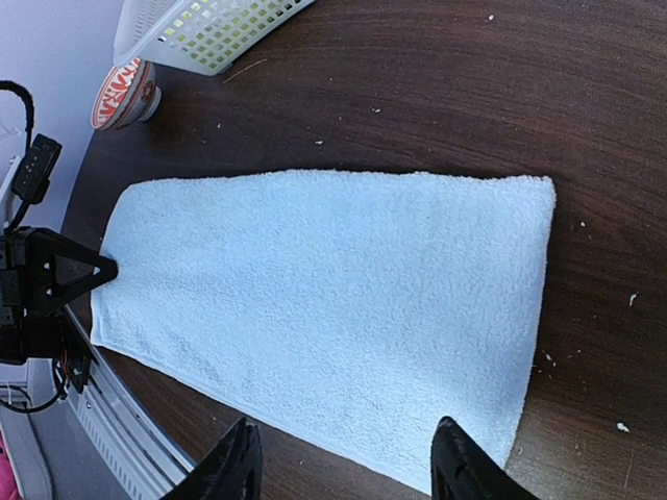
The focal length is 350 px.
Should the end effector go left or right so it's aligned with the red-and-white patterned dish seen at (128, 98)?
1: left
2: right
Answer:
1
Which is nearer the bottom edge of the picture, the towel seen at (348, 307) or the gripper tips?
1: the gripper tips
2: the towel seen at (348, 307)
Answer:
1
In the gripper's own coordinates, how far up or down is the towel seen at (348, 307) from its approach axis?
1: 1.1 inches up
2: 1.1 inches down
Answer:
2
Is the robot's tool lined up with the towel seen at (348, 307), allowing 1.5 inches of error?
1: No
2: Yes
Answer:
2
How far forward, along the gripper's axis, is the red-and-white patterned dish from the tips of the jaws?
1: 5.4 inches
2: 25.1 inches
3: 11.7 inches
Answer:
3
